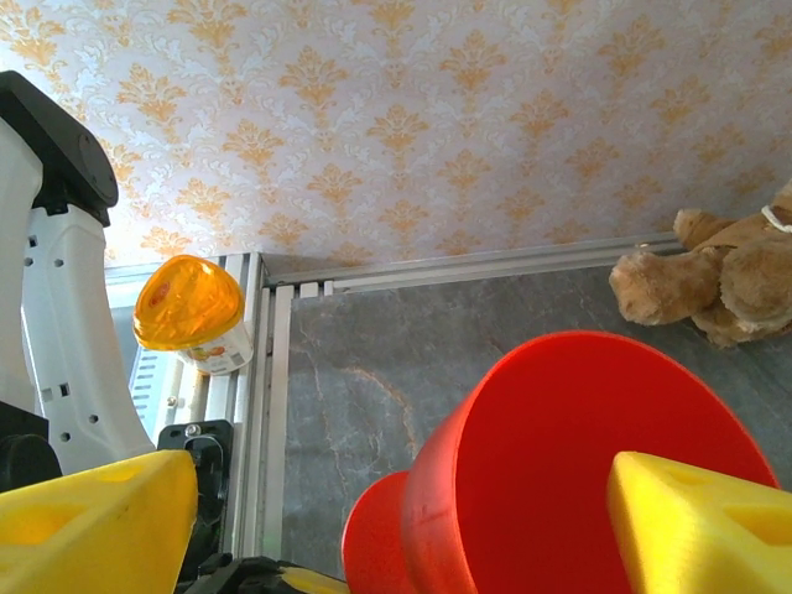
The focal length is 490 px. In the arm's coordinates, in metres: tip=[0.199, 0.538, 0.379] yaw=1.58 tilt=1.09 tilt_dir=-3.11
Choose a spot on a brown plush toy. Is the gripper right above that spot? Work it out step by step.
Brown plush toy: at (730, 284)
Where the gripper would land: (407, 505)
Error right in the picture ≈ 0.250 m
Error up in the picture ≈ 0.203 m
Picture right, in the arm's axes = (cos(yaw), sin(yaw)) = (cos(1.58), sin(1.58)) = (-0.009, 1.000)
Picture up, in the arm's axes = (-sin(yaw), cos(yaw)) = (-1.000, -0.009)
Move = error right · picture right + error up · picture up = 0.250 · (-0.009, 1.000) + 0.203 · (-1.000, -0.009) = (-0.205, 0.248) m
Target = tip + move = (0.199, 0.538) + (-0.205, 0.248) = (-0.006, 0.786) m
Length of the move = √((-0.205)² + 0.248²) = 0.322 m
Lined up (within 0.02 m)? 0.322 ≥ 0.02, so no
